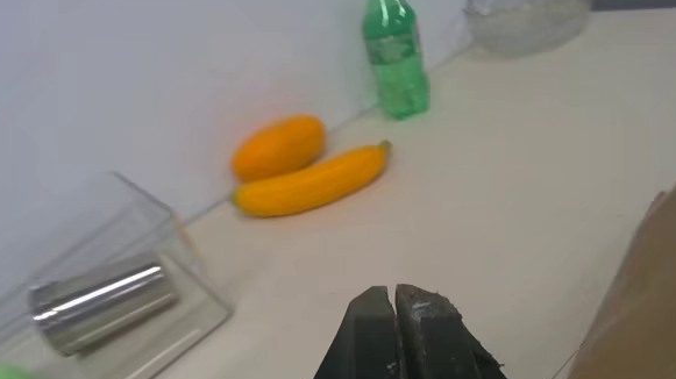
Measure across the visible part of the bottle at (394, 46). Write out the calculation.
Actual size ≈ 5.9 cm
Edges: (368, 51), (419, 42)
Apparent size = √((419 − 368)² + (51 − 42)²) = 52 px
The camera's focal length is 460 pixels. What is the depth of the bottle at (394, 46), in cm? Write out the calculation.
Depth = focal length × actual size ÷ apparent size = 460 × 5.9 ÷ 52 = 52.2 cm
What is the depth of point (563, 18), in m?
0.570
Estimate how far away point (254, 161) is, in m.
0.504
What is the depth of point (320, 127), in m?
0.530
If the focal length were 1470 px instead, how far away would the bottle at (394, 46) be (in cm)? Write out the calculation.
Depth = focal length × actual size ÷ apparent size = 1470 × 5.9 ÷ 52 = 166.8 cm
